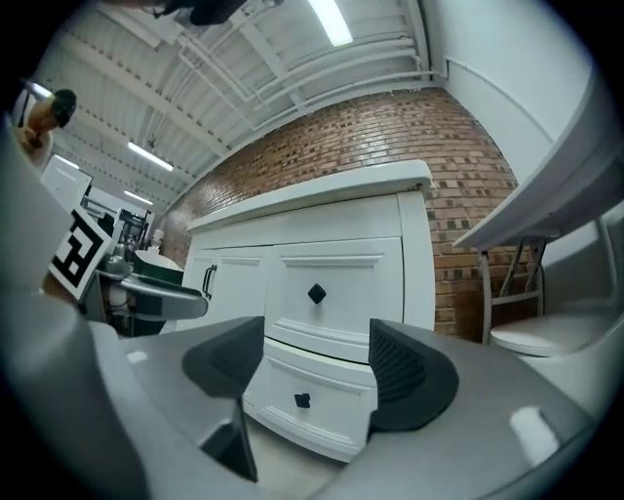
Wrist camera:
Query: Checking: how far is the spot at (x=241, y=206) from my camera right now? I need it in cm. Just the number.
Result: 42.2
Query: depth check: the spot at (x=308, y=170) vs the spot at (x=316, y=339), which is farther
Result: spot at (x=308, y=170)
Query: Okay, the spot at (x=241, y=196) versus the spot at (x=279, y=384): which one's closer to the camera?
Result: spot at (x=279, y=384)
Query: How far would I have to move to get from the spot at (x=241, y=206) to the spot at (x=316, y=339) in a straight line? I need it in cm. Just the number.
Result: 41.5
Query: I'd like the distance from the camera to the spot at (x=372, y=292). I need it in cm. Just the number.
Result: 23.3
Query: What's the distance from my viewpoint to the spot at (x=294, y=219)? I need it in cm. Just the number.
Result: 35.6
